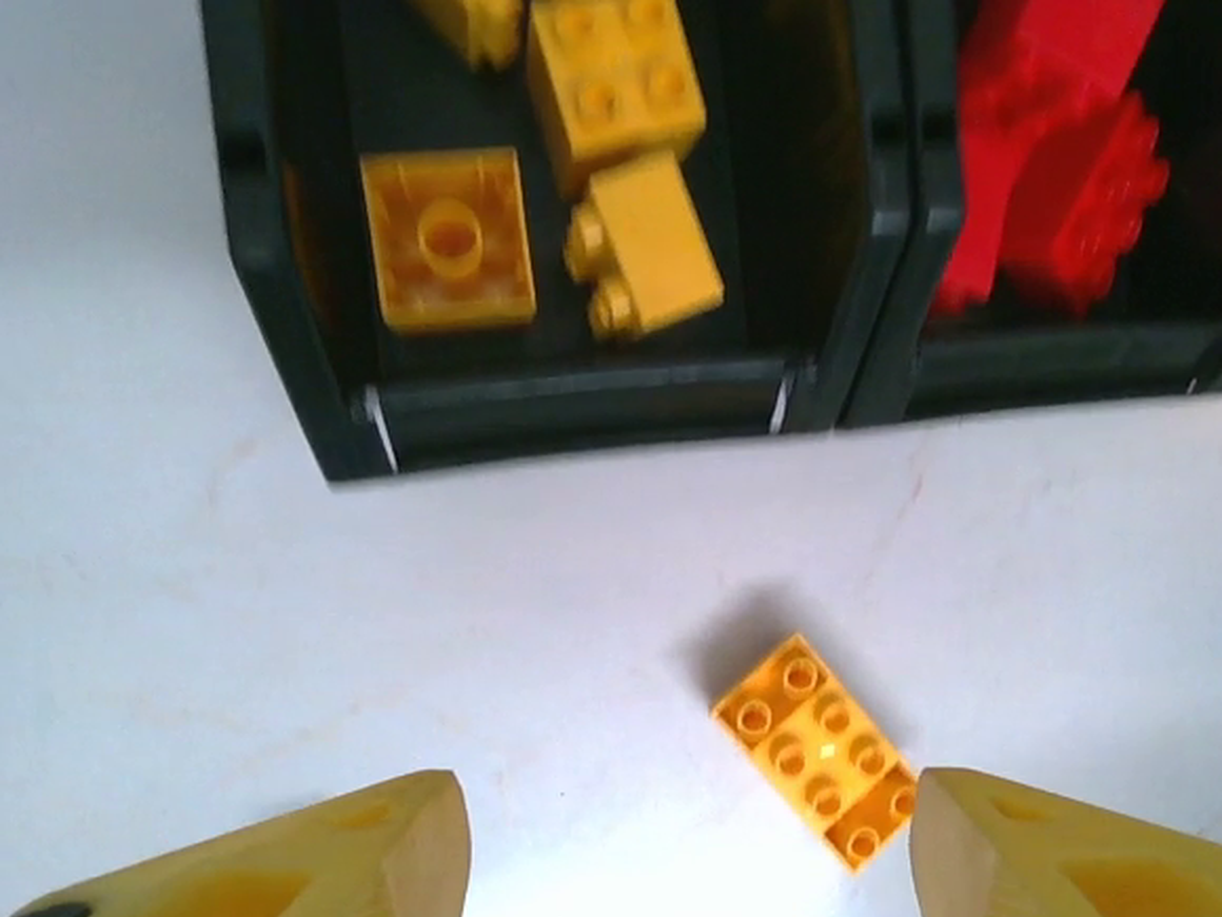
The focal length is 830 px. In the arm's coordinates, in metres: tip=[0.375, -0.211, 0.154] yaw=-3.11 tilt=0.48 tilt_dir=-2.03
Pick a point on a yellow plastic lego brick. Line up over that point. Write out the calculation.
Yellow plastic lego brick: at (635, 237)
Spot straight below the gripper: (570, 623)
Offset right in the picture ~ 0.011 m
Offset up in the picture ~ 0.089 m
Picture right, in the arm's axes = (cos(yaw), sin(yaw)) = (cos(-3.11), sin(-3.11)) = (-1.000, -0.032)
Picture up, in the arm's axes = (-sin(yaw), cos(yaw)) = (0.032, -1.000)
Move = offset right * picture right + offset up * picture up = 0.011 * (-1.000, -0.032) + 0.089 * (0.032, -1.000) = (-0.008, -0.089) m
Goal = tip + move = (0.375, -0.211) + (-0.008, -0.089) = (0.367, -0.300) m
Length of the move = sqrt((-0.008)**2 + (-0.089)**2) = 0.089 m
Lined up before the move (within 0.02 m)? 0.089 >= 0.02, so no
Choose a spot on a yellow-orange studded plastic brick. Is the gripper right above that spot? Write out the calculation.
Yellow-orange studded plastic brick: at (807, 736)
Spot straight below the gripper: (570, 623)
Offset right in the picture ~ 0.061 m
Offset up in the picture ~ -0.031 m
Picture right, in the arm's axes = (cos(yaw), sin(yaw)) = (cos(-3.11), sin(-3.11)) = (-1.000, -0.032)
Picture up, in the arm's axes = (-sin(yaw), cos(yaw)) = (0.032, -1.000)
Move = offset right * picture right + offset up * picture up = 0.061 * (-1.000, -0.032) + (-0.031) * (0.032, -1.000) = (-0.062, 0.029) m
Goal = tip + move = (0.375, -0.211) + (-0.062, 0.029) = (0.313, -0.182) m
Length of the move = sqrt((-0.062)**2 + 0.029**2) = 0.068 m
Lined up (within 0.02 m)? 0.068 >= 0.02, so no
